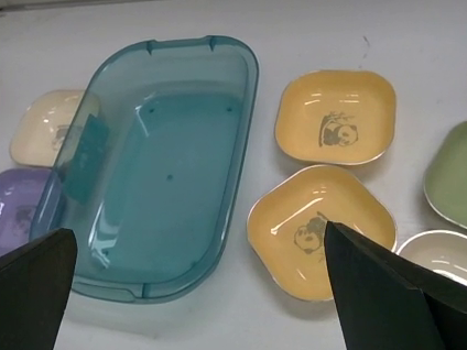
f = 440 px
Measured from the fingertips, the yellow plate at (286, 220) is 386 mm away.
